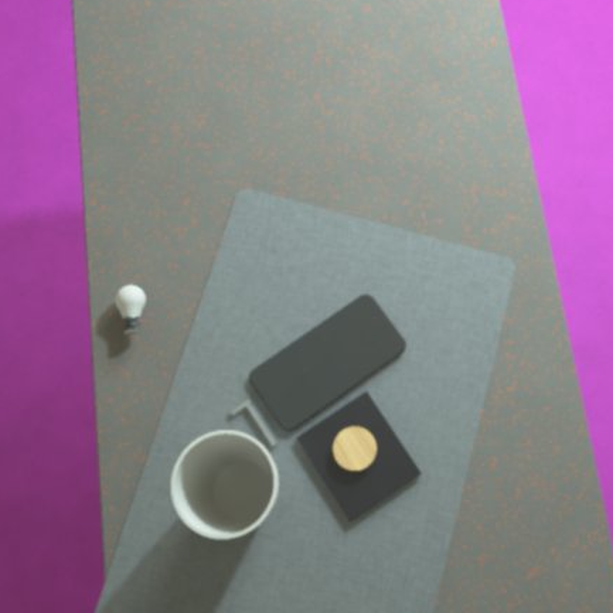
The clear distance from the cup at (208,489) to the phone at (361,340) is 4 cm.
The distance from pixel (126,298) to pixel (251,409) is 18 cm.
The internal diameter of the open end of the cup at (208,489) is 9 cm.
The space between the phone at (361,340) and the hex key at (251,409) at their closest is 1 cm.
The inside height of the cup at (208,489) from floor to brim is 13 cm.
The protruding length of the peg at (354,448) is 1 cm.
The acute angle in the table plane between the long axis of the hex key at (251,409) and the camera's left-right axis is 56°.
